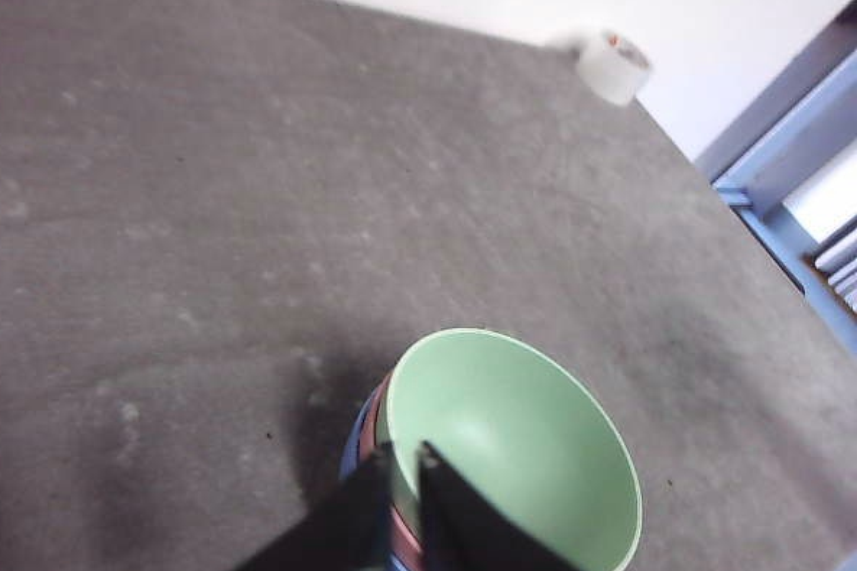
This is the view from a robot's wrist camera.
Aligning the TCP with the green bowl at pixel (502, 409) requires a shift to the right.
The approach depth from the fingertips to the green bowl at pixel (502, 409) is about 25.8 centimeters.
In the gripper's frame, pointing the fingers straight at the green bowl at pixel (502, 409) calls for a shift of 6.1 centimeters right and 12.2 centimeters down.
